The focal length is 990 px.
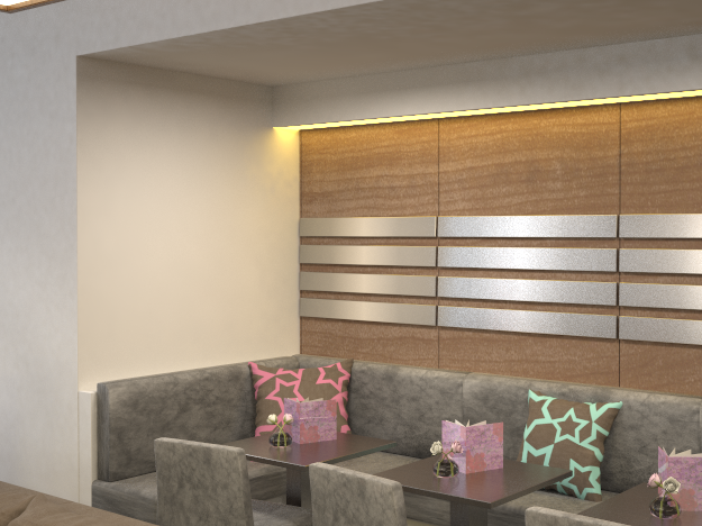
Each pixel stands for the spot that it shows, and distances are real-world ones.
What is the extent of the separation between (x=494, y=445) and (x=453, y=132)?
5.33 ft

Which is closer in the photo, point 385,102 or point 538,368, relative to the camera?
point 538,368

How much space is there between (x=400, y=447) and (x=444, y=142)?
139 cm

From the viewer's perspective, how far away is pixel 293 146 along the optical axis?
16.6 ft

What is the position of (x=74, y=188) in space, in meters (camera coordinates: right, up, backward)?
(-1.12, 0.31, -4.14)

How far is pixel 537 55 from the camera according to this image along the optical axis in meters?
3.94

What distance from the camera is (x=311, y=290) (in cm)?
506

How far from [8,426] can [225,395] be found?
0.95m

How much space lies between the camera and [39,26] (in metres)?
4.29

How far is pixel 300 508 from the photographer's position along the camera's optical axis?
366 centimetres

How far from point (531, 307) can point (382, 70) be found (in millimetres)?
1233

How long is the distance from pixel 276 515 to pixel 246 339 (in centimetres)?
141

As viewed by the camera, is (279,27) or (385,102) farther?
(385,102)

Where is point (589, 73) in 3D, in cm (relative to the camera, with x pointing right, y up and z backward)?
(92, 74, -379)

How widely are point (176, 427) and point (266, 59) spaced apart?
5.27ft

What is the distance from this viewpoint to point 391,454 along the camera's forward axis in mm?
4488

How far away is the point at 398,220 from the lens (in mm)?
4654

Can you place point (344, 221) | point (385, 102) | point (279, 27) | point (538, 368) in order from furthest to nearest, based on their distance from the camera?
1. point (344, 221)
2. point (385, 102)
3. point (538, 368)
4. point (279, 27)

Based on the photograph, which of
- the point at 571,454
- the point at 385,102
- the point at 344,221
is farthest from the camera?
the point at 344,221

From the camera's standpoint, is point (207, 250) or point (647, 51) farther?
point (207, 250)

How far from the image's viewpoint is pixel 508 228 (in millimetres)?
4252

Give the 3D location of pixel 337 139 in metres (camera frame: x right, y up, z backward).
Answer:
(-0.06, 0.61, -4.92)

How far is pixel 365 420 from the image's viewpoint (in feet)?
15.1
